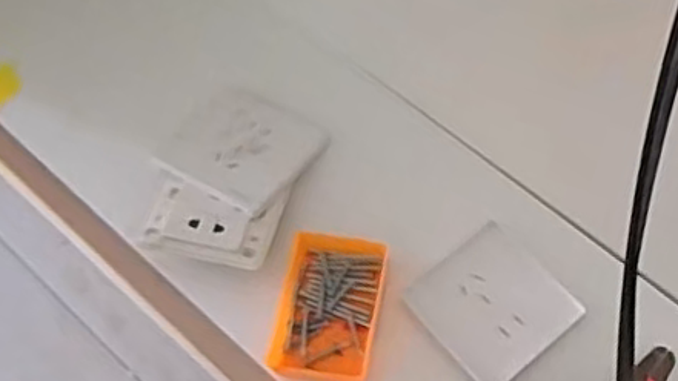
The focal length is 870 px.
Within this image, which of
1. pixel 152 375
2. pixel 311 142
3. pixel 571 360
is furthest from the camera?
pixel 152 375

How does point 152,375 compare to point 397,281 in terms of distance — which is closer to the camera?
point 397,281

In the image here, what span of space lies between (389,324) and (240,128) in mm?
174

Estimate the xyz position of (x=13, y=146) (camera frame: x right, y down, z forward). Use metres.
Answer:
(-0.241, -0.032, 0.673)

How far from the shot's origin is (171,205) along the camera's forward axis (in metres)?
0.58

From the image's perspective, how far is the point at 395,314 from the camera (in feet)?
1.84

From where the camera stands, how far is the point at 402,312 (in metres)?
0.56

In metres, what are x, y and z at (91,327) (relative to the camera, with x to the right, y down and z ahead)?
(-0.220, 0.124, 0.796)

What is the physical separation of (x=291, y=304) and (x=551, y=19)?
1.404ft

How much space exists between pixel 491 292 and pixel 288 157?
6.65 inches

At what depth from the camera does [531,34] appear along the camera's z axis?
2.707 ft

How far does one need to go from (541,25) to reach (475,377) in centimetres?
41.6

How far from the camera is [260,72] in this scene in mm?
763

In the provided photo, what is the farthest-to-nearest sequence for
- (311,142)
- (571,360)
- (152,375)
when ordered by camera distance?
(152,375) → (311,142) → (571,360)

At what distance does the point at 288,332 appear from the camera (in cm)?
55.3

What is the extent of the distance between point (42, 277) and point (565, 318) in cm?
50.3

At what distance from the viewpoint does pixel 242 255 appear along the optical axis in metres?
0.57

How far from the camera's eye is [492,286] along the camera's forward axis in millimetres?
558

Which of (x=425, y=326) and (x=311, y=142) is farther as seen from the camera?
(x=311, y=142)

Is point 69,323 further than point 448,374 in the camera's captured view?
Yes

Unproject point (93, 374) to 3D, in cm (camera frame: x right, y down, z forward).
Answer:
(-21.4, 16.1, 77.7)

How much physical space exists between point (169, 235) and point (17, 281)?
324mm

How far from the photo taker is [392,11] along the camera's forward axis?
0.79 meters
